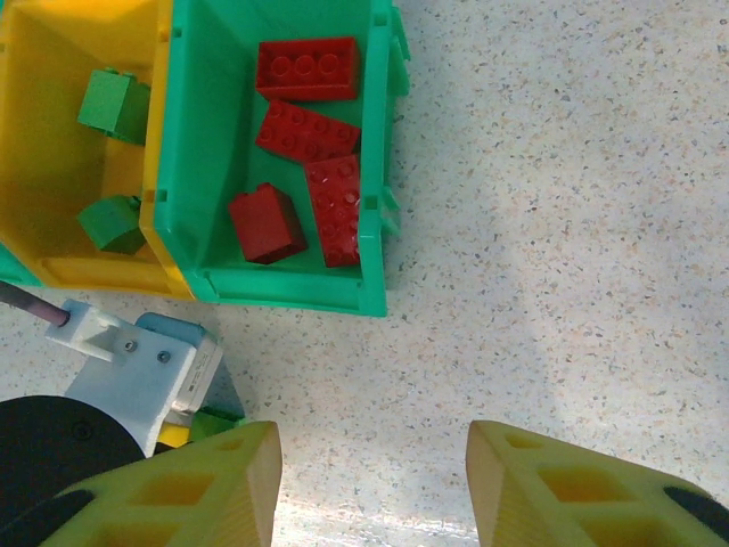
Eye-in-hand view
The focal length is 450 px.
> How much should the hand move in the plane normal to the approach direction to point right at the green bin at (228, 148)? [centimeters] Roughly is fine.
9 cm left, 2 cm up
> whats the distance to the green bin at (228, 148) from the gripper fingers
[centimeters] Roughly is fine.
24 cm
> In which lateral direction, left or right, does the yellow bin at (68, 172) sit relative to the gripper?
Left
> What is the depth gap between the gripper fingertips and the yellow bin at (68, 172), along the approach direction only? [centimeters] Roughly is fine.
24 cm
